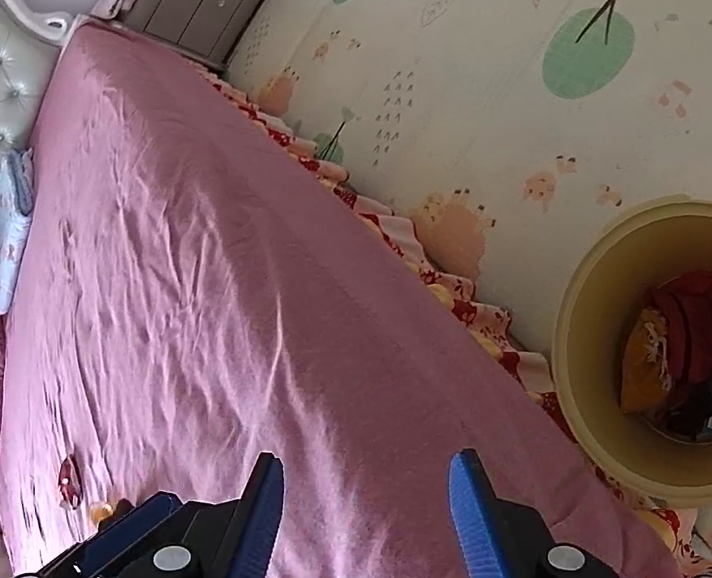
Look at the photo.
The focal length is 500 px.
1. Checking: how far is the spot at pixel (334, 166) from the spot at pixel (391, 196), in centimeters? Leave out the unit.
13.9
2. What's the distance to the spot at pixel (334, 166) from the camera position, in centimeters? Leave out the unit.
94.0
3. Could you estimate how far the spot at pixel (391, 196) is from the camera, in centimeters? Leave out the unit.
100.4
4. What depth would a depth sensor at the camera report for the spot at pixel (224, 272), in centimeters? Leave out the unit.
45.4
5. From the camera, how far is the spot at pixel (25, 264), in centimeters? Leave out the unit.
130.4
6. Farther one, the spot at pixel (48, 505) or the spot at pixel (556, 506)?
spot at pixel (48, 505)
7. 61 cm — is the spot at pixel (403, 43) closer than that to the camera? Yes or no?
No.
